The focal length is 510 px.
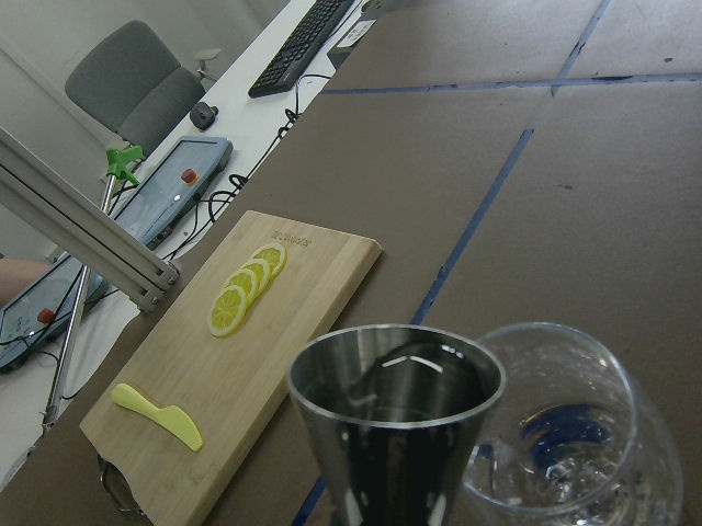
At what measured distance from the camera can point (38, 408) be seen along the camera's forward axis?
87.3 cm

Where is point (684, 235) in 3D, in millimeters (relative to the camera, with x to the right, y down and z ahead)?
(249, -23, 380)

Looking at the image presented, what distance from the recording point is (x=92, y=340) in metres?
0.913

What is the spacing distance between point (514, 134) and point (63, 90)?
238.5 cm

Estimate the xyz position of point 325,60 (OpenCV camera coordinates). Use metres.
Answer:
(-0.060, -0.467, 1.160)

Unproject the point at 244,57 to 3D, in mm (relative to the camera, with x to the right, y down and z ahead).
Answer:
(-312, -606, 1481)

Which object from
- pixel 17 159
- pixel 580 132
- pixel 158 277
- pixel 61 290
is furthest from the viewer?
pixel 61 290

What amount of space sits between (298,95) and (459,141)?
64.5 cm

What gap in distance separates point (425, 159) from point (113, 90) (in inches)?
75.85

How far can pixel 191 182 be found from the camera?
41.32 inches

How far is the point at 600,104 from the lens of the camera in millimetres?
505

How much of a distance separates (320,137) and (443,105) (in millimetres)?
193

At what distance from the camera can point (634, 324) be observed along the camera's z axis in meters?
0.358

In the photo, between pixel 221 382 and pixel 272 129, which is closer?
pixel 221 382

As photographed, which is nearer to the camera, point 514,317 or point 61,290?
point 514,317

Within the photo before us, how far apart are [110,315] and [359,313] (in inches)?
24.84

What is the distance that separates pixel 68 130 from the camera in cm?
235.0

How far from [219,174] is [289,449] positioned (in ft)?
2.469

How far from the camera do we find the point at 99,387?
0.635 m

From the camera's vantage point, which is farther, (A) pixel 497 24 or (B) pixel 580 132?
(A) pixel 497 24

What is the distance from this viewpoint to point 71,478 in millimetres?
561

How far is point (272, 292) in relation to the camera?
55.7 cm

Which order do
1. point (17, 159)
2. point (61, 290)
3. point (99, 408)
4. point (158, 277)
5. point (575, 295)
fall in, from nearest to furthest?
point (575, 295)
point (17, 159)
point (99, 408)
point (158, 277)
point (61, 290)
